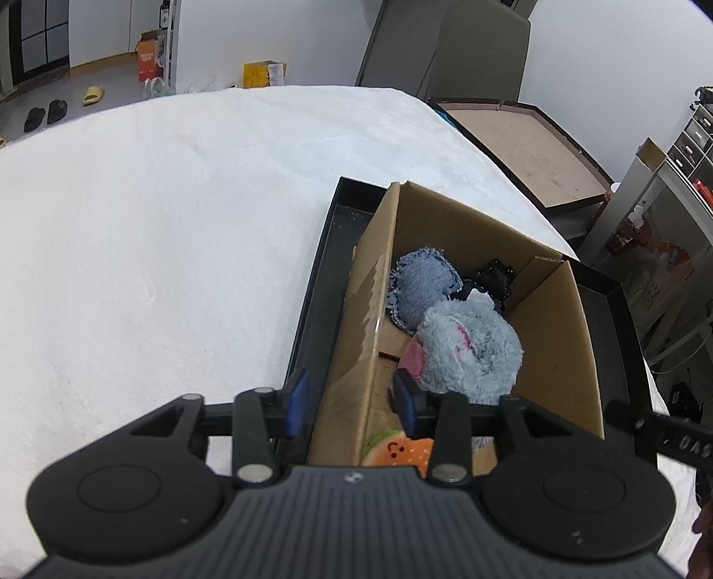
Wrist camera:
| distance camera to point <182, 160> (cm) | 32.4 |
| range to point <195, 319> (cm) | 22.2 |
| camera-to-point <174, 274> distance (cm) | 23.9 |
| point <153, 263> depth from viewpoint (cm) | 23.9 |
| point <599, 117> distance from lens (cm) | 59.9 |
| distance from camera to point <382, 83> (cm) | 127.7 |
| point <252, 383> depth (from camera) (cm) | 20.7 |
